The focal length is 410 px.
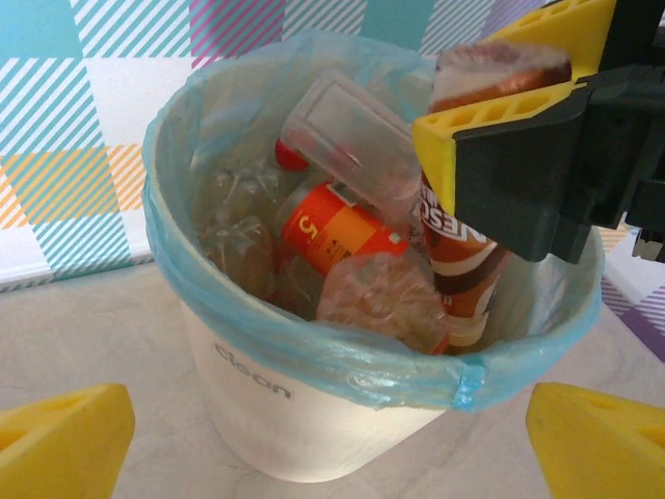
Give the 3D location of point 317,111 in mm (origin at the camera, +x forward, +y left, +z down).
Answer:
(259, 6, -88)

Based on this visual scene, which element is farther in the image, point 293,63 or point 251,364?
point 293,63

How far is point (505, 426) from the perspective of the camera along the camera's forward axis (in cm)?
46.5

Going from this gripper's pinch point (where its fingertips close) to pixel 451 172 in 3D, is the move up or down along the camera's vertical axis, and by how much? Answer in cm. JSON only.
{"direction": "up", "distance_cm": 6.3}

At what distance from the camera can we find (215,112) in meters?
0.275

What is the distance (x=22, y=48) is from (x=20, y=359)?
294mm

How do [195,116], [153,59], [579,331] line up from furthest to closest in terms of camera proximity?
[153,59], [195,116], [579,331]

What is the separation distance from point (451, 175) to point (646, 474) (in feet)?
0.340

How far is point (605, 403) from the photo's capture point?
0.256 ft

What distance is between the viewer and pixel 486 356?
0.542 ft

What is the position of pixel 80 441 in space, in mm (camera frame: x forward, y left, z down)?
(75, 45, 35)

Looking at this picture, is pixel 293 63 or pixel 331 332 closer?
pixel 331 332

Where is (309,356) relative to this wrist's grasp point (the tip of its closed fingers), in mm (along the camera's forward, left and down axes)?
(70, 8, 7)

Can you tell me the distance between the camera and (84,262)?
492 millimetres

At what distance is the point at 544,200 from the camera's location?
0.129 metres

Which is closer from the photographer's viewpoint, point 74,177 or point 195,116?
point 195,116

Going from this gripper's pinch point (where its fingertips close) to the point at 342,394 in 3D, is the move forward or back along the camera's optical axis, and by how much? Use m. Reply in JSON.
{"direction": "forward", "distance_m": 0.074}

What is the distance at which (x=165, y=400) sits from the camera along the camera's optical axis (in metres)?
0.412

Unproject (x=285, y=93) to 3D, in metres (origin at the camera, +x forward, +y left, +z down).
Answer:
(0.308, 0.031, -0.119)

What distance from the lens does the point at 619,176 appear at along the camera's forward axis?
117mm

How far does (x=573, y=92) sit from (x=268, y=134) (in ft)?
0.793

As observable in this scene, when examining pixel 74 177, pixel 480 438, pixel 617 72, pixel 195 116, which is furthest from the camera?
pixel 480 438

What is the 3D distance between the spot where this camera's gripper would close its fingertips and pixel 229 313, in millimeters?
82

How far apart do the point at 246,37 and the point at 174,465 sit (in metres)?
0.405

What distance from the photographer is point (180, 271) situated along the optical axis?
0.169 metres

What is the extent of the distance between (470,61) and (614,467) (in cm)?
14.9

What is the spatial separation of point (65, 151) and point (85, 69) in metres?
0.086
